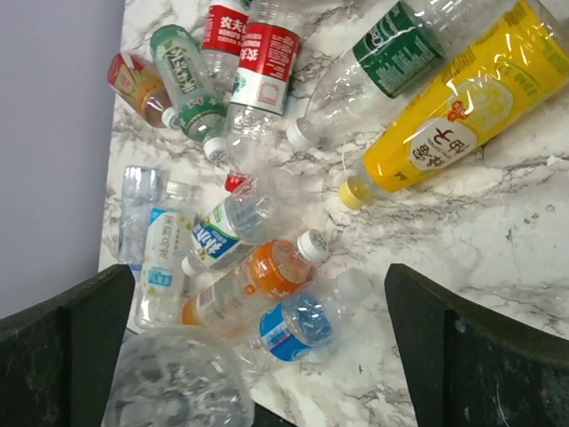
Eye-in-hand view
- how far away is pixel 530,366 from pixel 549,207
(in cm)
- about 32 cm
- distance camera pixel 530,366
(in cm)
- about 7 cm
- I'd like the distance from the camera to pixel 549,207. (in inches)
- about 13 in
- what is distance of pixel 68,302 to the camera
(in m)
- about 0.10 m
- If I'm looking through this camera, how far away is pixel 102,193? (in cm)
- about 86 cm
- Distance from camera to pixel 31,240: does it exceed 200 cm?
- no
